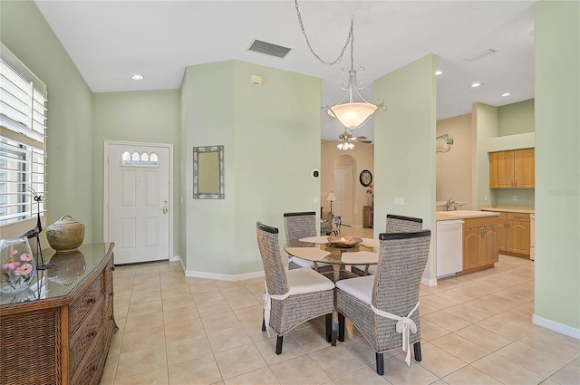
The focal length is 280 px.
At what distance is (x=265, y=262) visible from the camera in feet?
7.55

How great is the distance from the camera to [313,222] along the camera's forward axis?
11.2 feet

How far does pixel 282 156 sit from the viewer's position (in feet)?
14.0

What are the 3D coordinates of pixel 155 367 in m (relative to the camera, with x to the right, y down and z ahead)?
(-0.98, 1.27, 2.05)

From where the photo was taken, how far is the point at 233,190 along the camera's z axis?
393 centimetres

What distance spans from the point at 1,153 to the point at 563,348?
14.4 feet

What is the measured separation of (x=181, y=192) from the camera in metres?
4.79

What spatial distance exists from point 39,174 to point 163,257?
9.22 feet

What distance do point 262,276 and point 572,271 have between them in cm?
334

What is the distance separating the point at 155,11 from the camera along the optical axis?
2.69 metres

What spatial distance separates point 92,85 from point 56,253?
3276mm

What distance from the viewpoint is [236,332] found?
2541mm

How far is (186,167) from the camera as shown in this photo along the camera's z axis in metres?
4.20

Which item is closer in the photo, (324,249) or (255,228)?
(324,249)

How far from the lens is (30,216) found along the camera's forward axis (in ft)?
7.20

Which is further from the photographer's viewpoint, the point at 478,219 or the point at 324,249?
the point at 478,219

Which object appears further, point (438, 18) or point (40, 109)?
point (438, 18)

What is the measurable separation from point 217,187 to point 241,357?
7.73 feet

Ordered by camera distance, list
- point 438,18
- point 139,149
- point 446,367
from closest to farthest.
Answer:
point 446,367 < point 438,18 < point 139,149

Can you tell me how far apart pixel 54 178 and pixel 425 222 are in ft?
14.1

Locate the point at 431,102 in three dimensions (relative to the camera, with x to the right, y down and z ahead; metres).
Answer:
(1.84, -1.17, 3.66)

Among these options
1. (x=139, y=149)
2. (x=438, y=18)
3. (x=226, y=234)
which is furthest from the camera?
(x=139, y=149)

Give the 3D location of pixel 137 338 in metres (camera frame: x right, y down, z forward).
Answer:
(-1.33, 1.27, 2.45)
